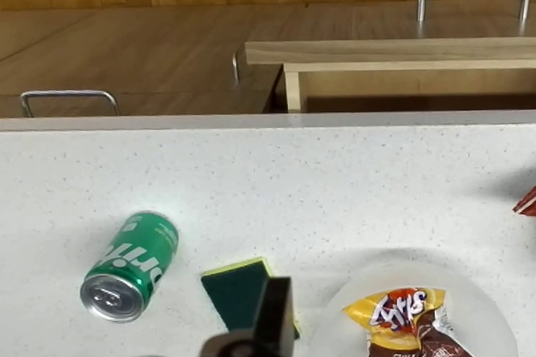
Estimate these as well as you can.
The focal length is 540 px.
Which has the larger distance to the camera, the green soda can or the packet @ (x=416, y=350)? packet
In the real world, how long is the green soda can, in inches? 4.3
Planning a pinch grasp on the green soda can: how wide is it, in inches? 2.0
